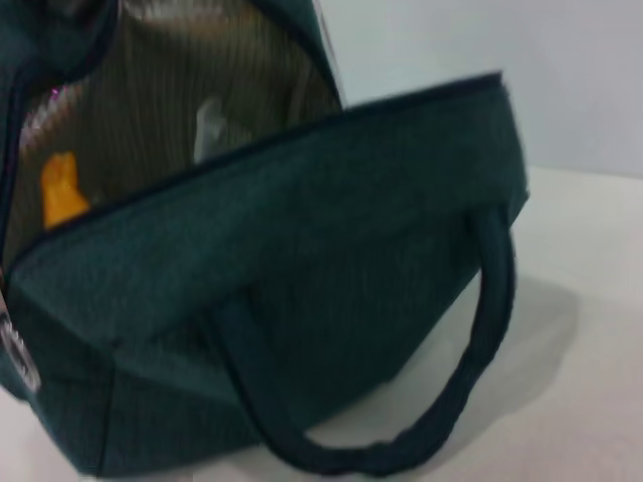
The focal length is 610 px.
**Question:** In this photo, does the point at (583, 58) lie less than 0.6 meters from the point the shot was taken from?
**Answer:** Yes.

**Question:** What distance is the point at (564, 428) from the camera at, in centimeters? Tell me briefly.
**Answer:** Along the camera's viewing axis, the point at (564, 428) is 26.7 centimeters out.

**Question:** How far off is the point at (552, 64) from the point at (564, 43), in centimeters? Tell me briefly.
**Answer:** distance from the point at (564, 43) to the point at (552, 64) is roughly 1.9 centimeters

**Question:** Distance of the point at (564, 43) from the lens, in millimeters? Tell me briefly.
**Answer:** The camera is separated from the point at (564, 43) by 446 millimeters.

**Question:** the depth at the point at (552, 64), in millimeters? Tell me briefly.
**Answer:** The distance between the lens and the point at (552, 64) is 461 millimeters.

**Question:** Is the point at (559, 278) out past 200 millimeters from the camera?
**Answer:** Yes.

